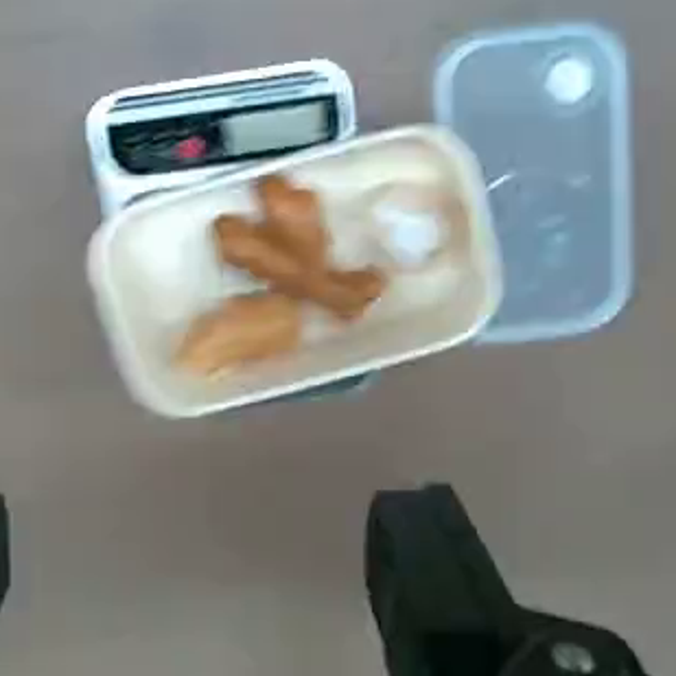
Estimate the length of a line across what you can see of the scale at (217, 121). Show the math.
Actual span ≈ 15.5 cm
Opposite edges: (90, 161), (346, 78)
Span in pixels = √((346 − 90)² + (161 − 78)²) = 269 px
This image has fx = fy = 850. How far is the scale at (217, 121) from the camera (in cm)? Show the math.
Distance = focal length × actual span / span in pixels = 850 × 15.5 / 269 = 49.0 cm
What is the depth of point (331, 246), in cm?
47.8
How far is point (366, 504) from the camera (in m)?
0.568
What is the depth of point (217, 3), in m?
0.488
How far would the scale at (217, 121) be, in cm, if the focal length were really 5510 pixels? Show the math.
Distance = focal length × actual span / span in pixels = 5510 × 15.5 / 269 = 317.5 cm
